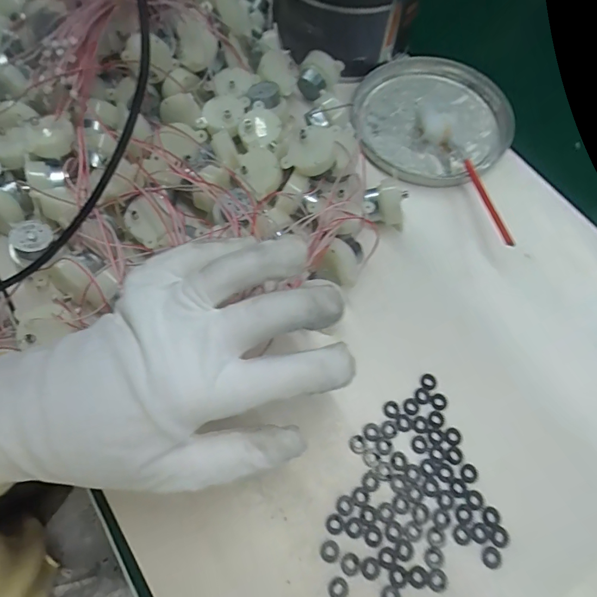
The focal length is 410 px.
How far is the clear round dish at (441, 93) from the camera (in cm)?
34.5
